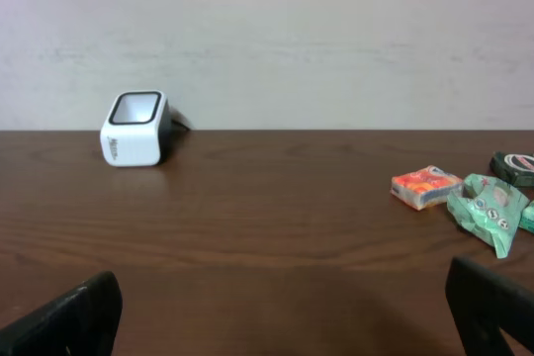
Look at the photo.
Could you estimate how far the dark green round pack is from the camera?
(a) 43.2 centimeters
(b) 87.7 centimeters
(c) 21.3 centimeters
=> (a) 43.2 centimeters
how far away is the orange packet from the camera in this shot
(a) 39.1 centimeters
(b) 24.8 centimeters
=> (a) 39.1 centimeters
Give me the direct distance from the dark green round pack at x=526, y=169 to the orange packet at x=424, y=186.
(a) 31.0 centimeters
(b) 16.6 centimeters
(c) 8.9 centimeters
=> (b) 16.6 centimeters
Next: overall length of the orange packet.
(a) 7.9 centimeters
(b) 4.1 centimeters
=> (a) 7.9 centimeters
